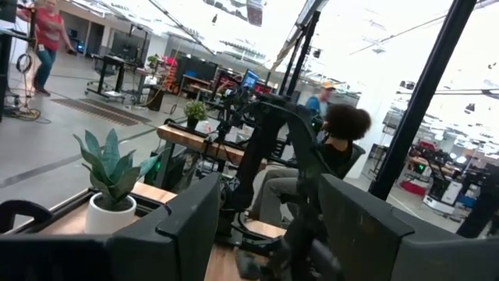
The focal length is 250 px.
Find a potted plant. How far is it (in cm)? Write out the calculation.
Location: (195, 109)
Opposite edges: (193, 100), (197, 123)
Apparent size = √((197 - 193)² + (123 - 100)²) = 23 px
Real size ≈ 17.7 cm
Distance from the camera = focal length · real size / apparent size = 250 · 17.7 / 23 = 192.4 cm
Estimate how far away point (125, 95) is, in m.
5.377
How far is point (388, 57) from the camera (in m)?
4.394
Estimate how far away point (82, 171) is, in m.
2.524
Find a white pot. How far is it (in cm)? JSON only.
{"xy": [104, 222], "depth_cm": 56.0}
